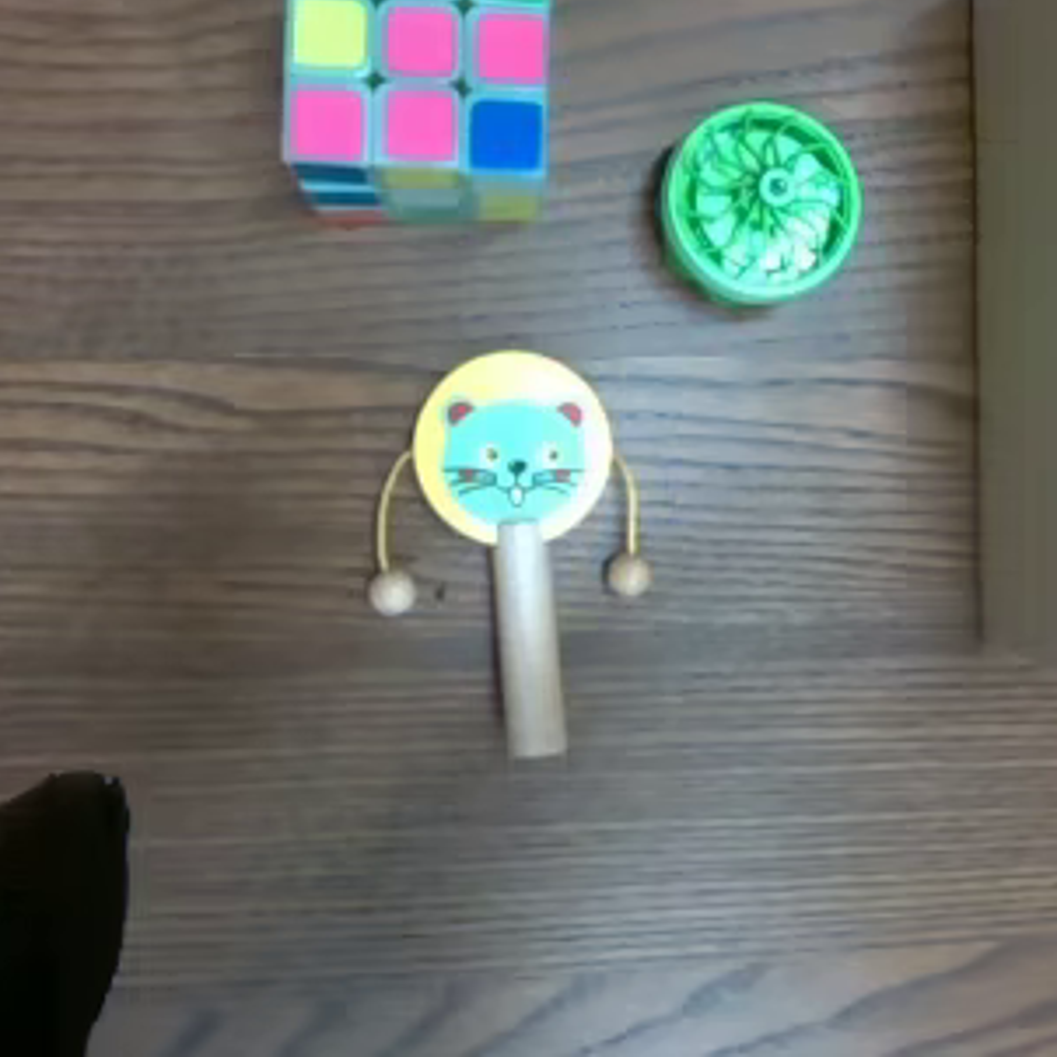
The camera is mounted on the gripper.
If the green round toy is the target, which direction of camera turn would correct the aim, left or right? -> Right.
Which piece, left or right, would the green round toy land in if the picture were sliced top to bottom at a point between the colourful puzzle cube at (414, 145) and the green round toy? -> Right.
